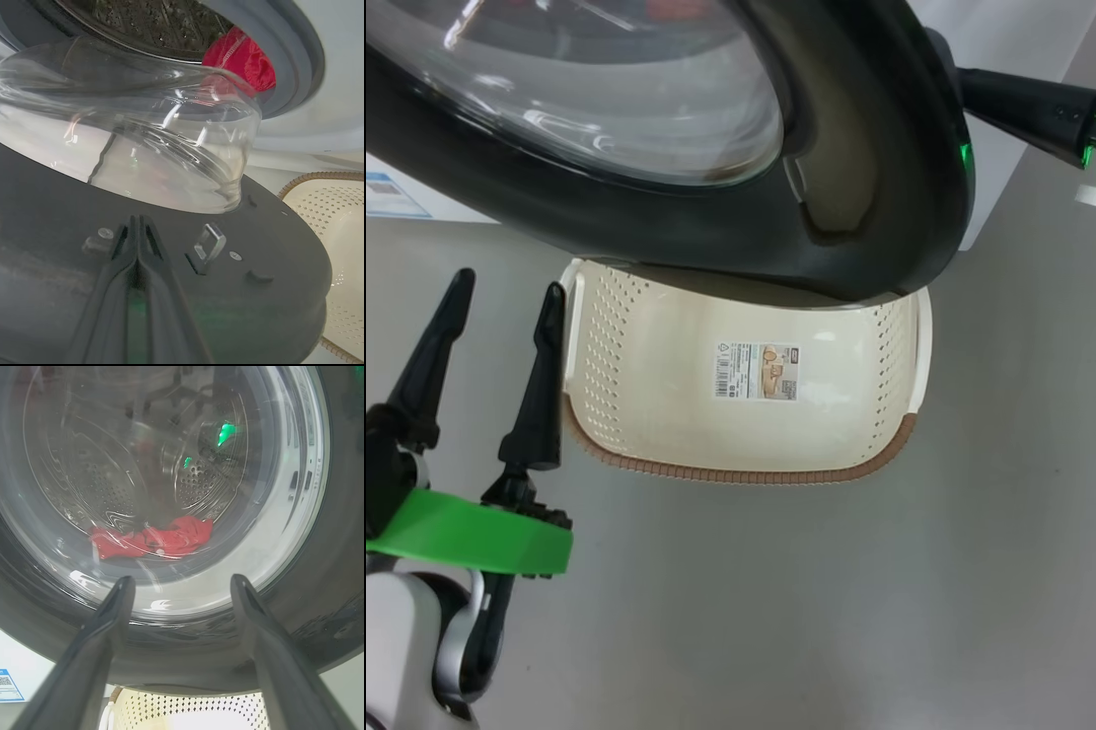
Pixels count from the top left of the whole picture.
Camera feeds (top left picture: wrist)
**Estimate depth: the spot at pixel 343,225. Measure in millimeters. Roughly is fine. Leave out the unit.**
477

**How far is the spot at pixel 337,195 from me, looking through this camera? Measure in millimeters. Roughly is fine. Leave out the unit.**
450

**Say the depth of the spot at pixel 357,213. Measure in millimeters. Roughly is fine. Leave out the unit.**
468

